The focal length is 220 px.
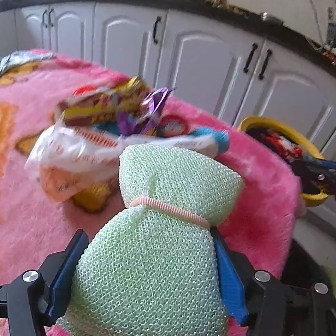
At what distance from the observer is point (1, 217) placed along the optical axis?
16.7cm

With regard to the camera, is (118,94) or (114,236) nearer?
(114,236)

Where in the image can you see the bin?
(278, 130)

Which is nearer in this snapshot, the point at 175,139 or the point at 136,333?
the point at 136,333

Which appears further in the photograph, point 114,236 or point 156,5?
point 156,5

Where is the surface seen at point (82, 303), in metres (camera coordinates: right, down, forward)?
(-0.033, 0.054, 0.070)

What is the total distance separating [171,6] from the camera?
681 millimetres

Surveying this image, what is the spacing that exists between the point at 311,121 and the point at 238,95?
31.5cm

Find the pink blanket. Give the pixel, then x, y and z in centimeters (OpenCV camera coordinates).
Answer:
[3, 204], at (-17.2, 3.6, 17.8)

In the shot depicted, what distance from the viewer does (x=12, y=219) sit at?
0.558 ft

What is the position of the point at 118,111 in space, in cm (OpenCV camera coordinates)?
(-5.4, -6.4, 23.5)

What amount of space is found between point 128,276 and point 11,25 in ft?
5.952

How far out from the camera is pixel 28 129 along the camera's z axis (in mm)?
263

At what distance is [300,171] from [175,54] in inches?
31.23

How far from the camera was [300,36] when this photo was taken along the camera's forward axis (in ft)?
2.863

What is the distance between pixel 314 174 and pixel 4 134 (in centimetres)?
39.4

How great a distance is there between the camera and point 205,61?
792 millimetres

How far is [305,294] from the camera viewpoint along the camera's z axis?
0.065 meters

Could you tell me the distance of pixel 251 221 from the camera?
0.755 feet
